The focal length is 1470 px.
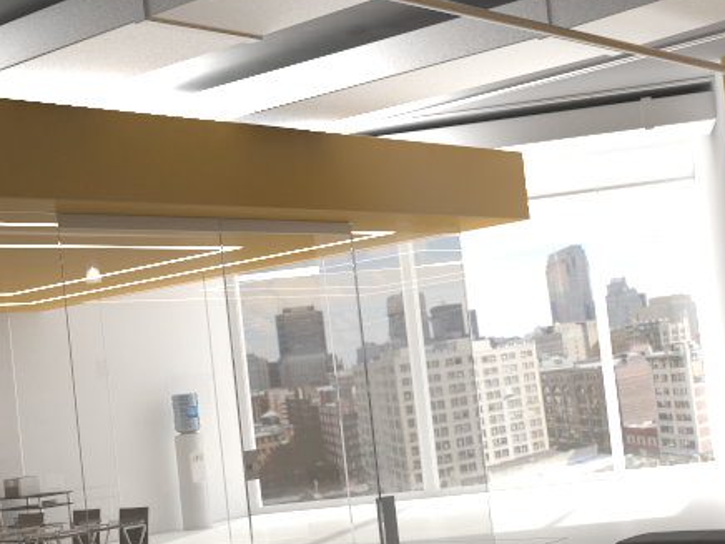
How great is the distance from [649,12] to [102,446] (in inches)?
200

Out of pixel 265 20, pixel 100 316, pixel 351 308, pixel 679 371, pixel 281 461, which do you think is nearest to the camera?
pixel 265 20

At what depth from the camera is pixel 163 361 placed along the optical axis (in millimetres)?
11716

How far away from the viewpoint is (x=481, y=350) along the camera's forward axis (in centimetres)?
2243

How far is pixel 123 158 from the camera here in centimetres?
1101

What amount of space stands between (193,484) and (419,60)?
381 cm

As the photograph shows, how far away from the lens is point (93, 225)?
1135 cm

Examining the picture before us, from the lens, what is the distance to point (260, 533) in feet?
40.3

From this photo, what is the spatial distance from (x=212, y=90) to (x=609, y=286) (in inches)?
439

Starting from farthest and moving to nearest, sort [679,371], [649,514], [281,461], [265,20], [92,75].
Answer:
1. [679,371]
2. [649,514]
3. [281,461]
4. [92,75]
5. [265,20]

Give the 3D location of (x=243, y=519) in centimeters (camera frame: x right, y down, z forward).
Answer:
(-98, 205, 1216)

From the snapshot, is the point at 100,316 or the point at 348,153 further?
the point at 348,153

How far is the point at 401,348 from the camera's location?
14.1 meters

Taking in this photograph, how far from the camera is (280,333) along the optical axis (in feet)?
42.0

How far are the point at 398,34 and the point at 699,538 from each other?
4.55 m

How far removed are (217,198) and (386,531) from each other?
12.3ft

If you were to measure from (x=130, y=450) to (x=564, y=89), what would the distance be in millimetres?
6091

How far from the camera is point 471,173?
47.6 feet

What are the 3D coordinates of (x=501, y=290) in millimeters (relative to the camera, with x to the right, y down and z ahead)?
(2114, 283, 22430)

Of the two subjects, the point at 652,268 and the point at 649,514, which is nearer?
the point at 649,514

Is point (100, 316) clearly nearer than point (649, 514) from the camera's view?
Yes

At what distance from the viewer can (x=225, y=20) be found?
30.6 feet

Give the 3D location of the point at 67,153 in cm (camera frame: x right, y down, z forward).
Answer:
(-211, -84, 1060)
